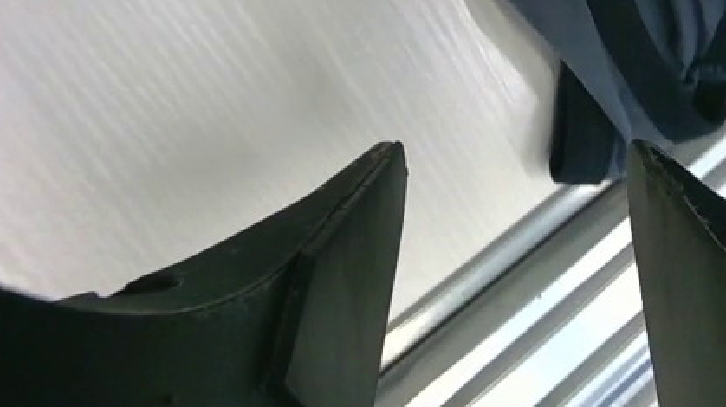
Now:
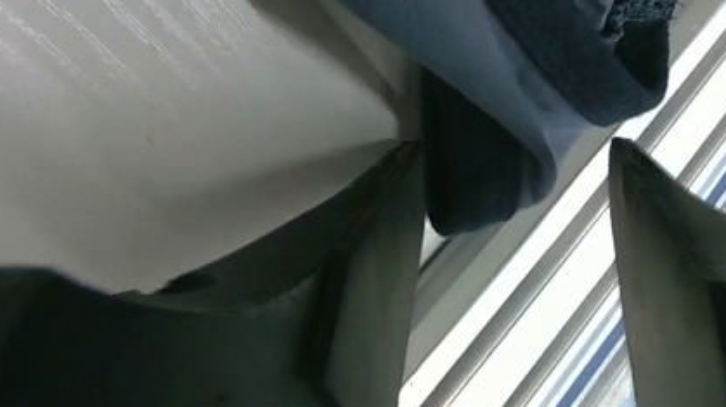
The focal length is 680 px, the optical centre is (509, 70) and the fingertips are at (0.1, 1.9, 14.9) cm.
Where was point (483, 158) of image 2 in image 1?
[591, 133]
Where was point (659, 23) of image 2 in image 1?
[725, 83]
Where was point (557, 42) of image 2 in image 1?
[644, 77]
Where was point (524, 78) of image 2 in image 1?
[622, 95]
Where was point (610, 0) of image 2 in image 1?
[689, 61]
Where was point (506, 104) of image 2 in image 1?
[610, 105]
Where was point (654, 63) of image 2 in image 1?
[718, 108]
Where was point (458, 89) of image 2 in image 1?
[586, 87]
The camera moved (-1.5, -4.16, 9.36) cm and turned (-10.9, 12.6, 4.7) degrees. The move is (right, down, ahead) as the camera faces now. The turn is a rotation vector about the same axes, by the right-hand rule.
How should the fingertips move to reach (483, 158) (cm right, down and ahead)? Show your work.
In image 1: (591, 133)
Lens distortion: small
With the camera's turn undone = (591, 133) rotated by (10.9, -12.6, -4.7) degrees = (440, 2)
Disparity in y = 2 - 158 = -156 px
Pixels from centre = 2 - 70 = -68 px
Depth = (focal length × move down - pixels from centre × move ahead) / disparity = (680 × (-4.16) - (-68) × 9.36) / (-156) = (-2828.8 - (-636.48)) / (-156) = -2192.32 / (-156) = 14.1 cm
Right of the camera = (x - centre x) × depth / focal length = (483 - 509) × 14.1 / 680 = -0.5 cm
Down from the camera = (y - centre y) × depth / focal length = (158 - 70) × 14.1 / 680 = 1.8 cm
Offset = (right, down, depth) - fingertips = (-0.5, 1.8, 14.1) - (0.1, 1.9, 14.9) = (-0.6, -0.1, -0.8) cm
If I closed now, would that point be between the fingertips? yes
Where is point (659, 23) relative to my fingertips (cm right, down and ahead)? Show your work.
In image 1: (725, 83)
Lens distortion: small
With the camera's turn undone = (725, 83) rotated by (10.9, -12.6, -4.7) degrees = (566, -57)
Disparity in x = 566 - 659 = -93 px
Pixels from centre = 566 - 509 = 57 px
Depth = (focal length × move right - pixels from centre × move ahead) / disparity = (680 × (-1.5) - 57 × 9.36) / (-93) = (-1020 - 533.52) / (-93) = -1553.52 / (-93) = 16.7 cm
Right of the camera = (x - centre x) × depth / focal length = (659 - 509) × 16.7 / 680 = 3.7 cm
Down from the camera = (y - centre y) × depth / focal length = (23 - 70) × 16.7 / 680 = -1.2 cm
Offset = (right, down, depth) - fingertips = (3.7, -1.2, 16.7) - (0.1, 1.9, 14.9) = (3.6, -3.1, 1.8) cm
If I closed now, would that point be between the fingertips? no
